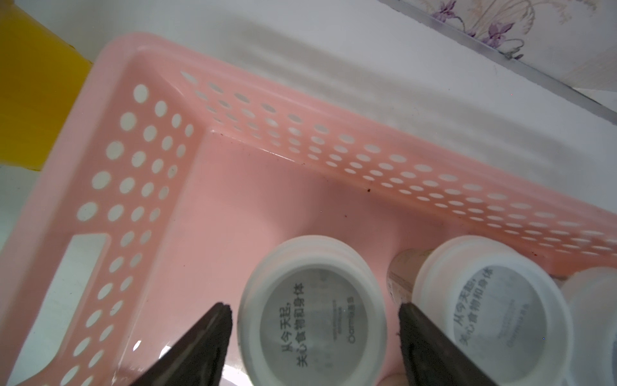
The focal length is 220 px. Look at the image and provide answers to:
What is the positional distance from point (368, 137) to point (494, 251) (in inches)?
3.10

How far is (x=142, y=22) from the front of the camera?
0.188 metres

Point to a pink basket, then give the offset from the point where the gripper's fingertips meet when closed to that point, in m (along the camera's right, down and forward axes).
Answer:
(140, 160), offset (-0.099, -0.068, 0.031)

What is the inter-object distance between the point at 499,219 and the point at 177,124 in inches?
8.95

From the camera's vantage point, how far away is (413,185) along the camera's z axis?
0.146m

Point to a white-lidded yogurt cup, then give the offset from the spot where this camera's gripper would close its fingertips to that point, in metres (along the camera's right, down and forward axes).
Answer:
[310, 321], offset (0.001, 0.000, -0.005)

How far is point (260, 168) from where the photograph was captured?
6.99 inches

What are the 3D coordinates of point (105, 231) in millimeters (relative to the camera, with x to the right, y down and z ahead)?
(-111, 20, 118)

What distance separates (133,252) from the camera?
0.142 metres

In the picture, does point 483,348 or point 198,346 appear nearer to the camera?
point 198,346

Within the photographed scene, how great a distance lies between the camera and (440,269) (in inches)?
4.17

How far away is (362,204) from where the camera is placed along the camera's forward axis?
181 millimetres

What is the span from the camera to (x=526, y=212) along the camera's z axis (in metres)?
0.123

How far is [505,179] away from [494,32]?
0.217 meters

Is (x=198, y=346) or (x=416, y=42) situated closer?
(x=198, y=346)

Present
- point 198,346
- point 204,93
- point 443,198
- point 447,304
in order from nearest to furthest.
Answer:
1. point 198,346
2. point 447,304
3. point 204,93
4. point 443,198

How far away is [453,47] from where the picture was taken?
0.214 meters

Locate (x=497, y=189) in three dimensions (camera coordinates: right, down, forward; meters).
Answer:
(0.099, -0.001, 0.112)

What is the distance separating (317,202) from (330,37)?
0.486 ft
